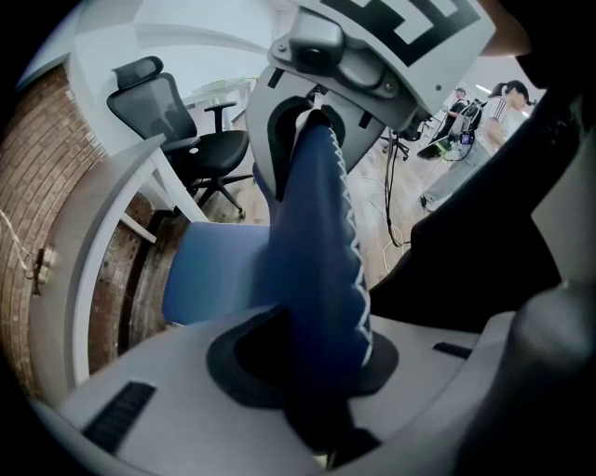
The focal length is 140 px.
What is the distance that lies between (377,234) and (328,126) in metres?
1.100

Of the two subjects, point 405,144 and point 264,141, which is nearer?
point 264,141

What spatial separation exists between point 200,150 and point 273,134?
3.203 ft

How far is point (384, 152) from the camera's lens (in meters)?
1.671

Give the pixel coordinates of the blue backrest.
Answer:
[320,250]

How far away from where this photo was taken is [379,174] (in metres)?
1.394

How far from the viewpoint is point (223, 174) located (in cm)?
65.3

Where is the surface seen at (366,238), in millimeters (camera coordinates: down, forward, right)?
(13, 990, 511)

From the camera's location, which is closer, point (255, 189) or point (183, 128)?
point (183, 128)

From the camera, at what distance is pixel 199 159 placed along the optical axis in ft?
2.128

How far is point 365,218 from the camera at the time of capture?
3.523 feet

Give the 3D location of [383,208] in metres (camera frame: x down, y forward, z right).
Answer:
(-0.254, 1.144, 0.768)

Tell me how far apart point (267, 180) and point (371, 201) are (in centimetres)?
128.4

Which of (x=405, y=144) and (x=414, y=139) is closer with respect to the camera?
(x=414, y=139)

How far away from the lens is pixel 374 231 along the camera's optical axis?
102.1 centimetres

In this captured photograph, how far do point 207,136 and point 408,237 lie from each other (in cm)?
178.8

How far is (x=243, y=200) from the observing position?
1083mm

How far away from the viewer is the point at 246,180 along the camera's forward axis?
3.924 ft
